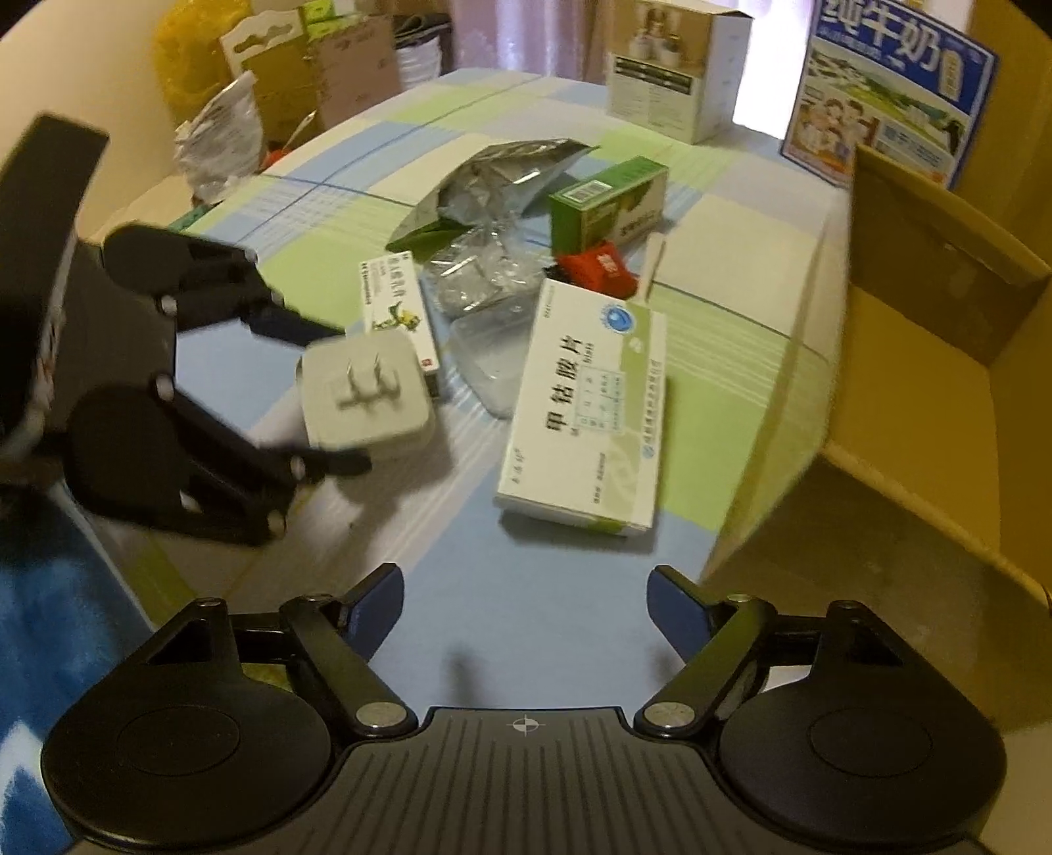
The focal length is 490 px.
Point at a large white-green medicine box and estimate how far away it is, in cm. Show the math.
Pixel: (584, 408)
Opposite edges: (519, 393), (663, 424)
Size in pixels = sqrt((663 - 519)^2 + (424 - 393)^2) = 147 px
True size ≈ 7.0 cm
Depth = focal length * true size / size in pixels = 490 * 7.0 / 147 = 23.3 cm
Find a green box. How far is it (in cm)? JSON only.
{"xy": [607, 196], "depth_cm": 31.6}
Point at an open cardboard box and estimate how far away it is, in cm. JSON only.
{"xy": [921, 394], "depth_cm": 28.3}
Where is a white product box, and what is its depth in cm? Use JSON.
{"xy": [670, 86], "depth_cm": 44.7}
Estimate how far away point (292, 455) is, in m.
0.181
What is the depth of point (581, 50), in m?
1.199
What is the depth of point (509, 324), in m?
0.300
